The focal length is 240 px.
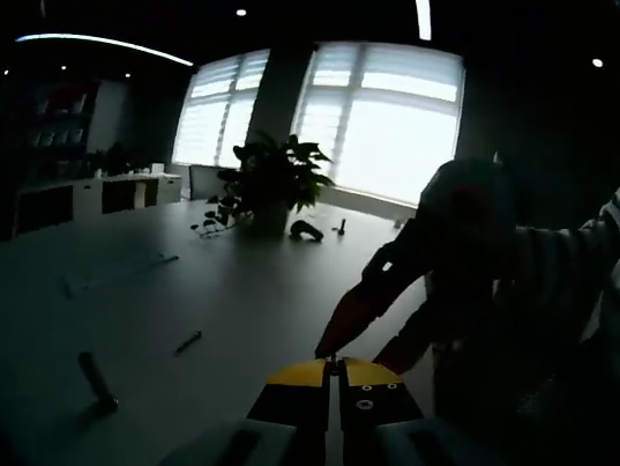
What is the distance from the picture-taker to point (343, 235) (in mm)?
1041

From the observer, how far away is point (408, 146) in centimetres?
219.7

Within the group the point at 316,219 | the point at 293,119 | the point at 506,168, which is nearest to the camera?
the point at 506,168

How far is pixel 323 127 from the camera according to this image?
8.330 ft

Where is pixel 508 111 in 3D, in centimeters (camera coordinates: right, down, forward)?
(194.4, -129.9, 163.8)

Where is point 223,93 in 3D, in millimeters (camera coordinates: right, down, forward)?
(-1347, -2138, 3139)

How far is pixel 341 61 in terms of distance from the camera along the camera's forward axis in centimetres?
234.1

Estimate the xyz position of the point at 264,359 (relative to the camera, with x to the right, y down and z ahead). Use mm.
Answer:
(-61, 159, 281)

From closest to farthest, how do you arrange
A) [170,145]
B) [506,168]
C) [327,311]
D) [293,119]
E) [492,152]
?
[506,168] < [327,311] < [492,152] < [293,119] < [170,145]

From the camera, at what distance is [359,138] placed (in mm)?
2392

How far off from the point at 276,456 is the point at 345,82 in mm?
2924

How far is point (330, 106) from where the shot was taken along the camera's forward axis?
97.23 inches

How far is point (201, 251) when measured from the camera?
59.3cm

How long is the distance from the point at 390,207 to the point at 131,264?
2.270 metres

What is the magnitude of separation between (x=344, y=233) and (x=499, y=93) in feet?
7.752

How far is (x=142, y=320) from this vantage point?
0.287 m

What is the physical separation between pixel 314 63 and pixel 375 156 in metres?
1.451

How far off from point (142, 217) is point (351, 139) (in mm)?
2167

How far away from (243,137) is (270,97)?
2.167 feet

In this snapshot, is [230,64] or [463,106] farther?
[230,64]

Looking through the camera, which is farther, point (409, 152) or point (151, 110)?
point (151, 110)

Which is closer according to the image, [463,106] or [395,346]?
[395,346]

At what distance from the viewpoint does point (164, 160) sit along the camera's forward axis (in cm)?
378.6
